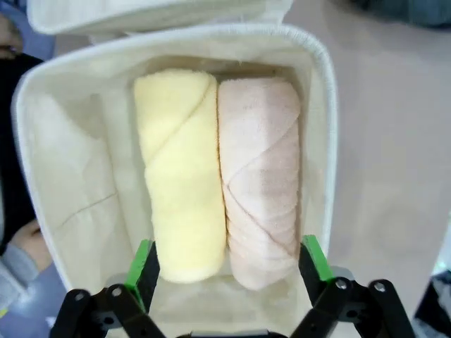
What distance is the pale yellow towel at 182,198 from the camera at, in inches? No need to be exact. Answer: 9 in
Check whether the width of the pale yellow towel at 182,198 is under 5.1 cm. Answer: No
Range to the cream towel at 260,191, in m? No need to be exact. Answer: 0.23 m
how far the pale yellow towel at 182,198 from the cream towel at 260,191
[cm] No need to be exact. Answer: 7 cm
